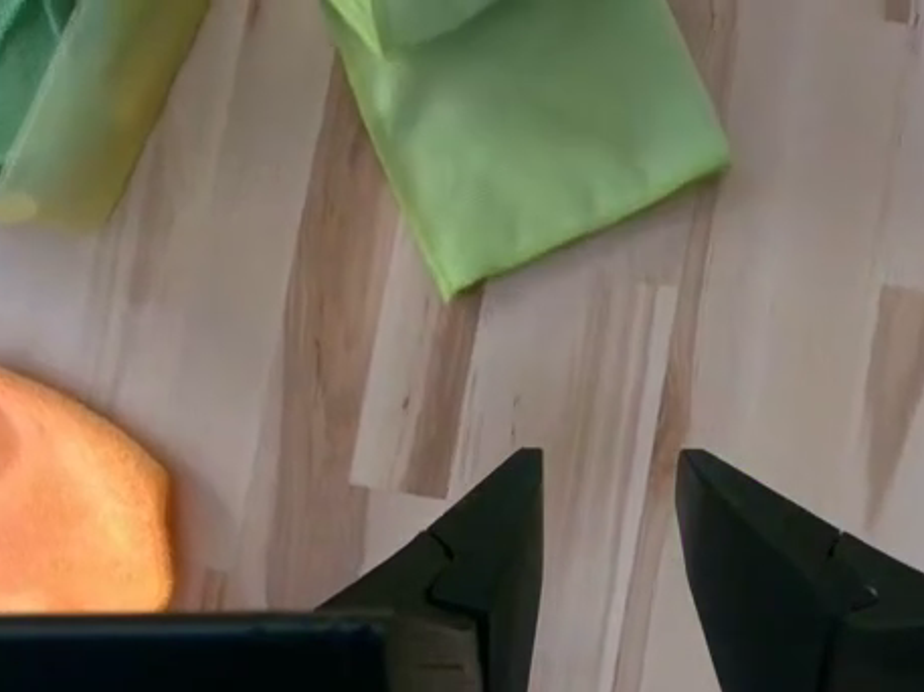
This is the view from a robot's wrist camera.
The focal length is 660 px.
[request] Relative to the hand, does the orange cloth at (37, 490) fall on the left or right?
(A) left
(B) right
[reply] (A)
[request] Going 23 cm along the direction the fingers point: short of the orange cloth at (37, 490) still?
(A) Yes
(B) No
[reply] (B)
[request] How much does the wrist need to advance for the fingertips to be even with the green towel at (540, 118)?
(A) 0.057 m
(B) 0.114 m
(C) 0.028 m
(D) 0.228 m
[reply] (D)
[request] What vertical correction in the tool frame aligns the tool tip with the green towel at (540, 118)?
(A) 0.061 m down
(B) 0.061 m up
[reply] (B)
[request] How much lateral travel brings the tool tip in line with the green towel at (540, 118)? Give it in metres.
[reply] 0.020 m to the left
